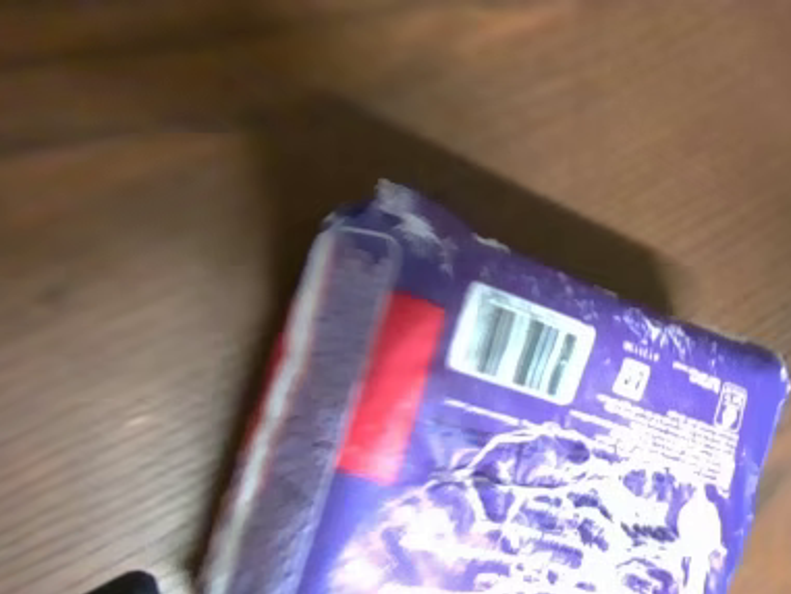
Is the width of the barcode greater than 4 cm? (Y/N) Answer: N
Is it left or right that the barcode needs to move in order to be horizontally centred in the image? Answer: Left
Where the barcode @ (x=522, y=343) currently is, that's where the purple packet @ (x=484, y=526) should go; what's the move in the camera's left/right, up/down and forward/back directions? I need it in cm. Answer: 0.8 cm right, then 3.9 cm up, then 0.1 cm back
